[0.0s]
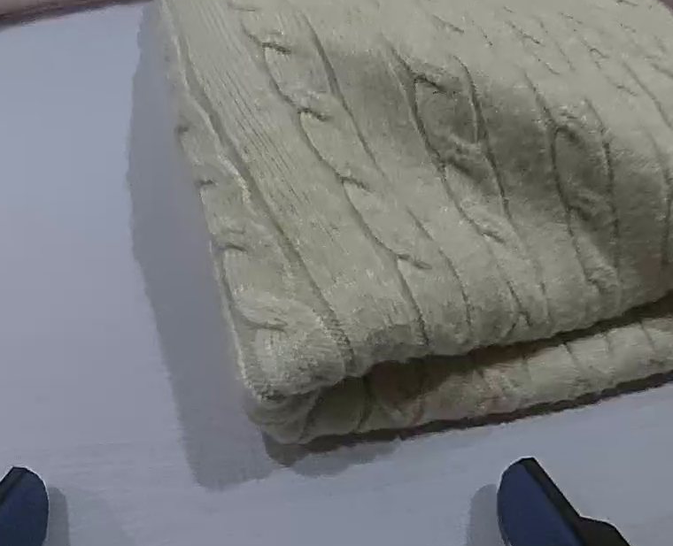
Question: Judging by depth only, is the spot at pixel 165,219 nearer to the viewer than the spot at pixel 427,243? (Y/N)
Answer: N

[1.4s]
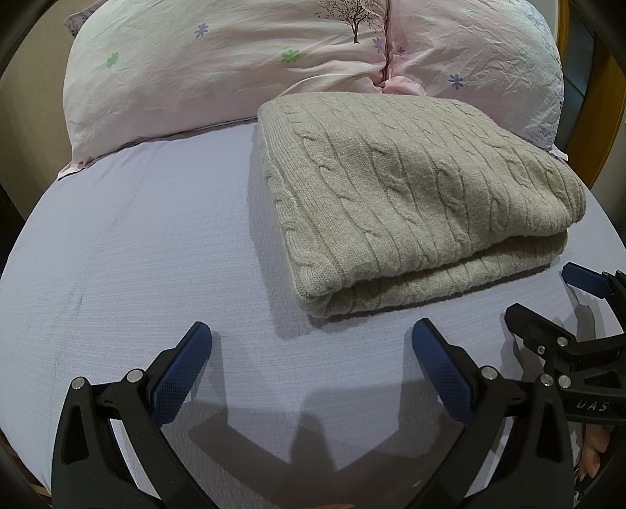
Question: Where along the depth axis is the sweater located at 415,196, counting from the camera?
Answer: 0.105 metres

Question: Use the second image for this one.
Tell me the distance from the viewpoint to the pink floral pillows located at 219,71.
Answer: 0.202 metres

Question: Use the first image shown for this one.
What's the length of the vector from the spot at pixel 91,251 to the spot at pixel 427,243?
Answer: 0.095 metres

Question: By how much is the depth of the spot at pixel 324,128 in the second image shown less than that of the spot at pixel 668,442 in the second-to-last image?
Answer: 0.023 metres

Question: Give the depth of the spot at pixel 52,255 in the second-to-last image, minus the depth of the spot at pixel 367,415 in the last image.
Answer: 0.052 metres

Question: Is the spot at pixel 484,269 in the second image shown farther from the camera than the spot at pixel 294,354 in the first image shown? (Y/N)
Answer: Y

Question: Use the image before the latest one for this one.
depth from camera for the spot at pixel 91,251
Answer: 0.144 metres

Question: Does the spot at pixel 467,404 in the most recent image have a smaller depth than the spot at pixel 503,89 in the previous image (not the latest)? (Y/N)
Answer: Y

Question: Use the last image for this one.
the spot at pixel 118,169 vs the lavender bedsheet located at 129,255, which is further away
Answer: The spot at pixel 118,169

